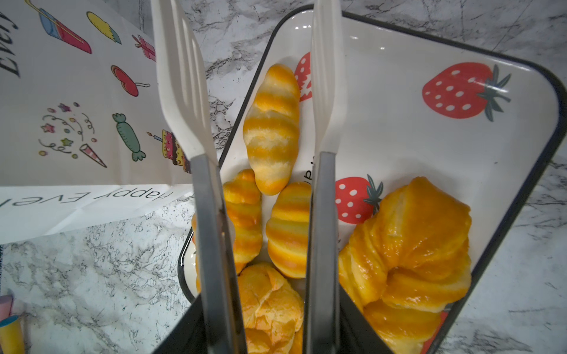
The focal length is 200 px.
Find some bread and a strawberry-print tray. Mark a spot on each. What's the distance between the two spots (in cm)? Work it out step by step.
Bread: pixel (270, 129), depth ≈ 19.8 cm
Strawberry-print tray: pixel (457, 113), depth ≈ 18.3 cm
Difference in the image plane ≈ 17.4 cm
Depth difference = 19.8 - 18.3 = 1.5 cm
Total distance = √(difference in the image plane² + depth difference²) = √(17.4² + 1.5²) = 17.5 cm
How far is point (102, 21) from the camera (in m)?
0.20
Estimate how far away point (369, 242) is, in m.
0.17
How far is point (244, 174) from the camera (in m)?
0.22
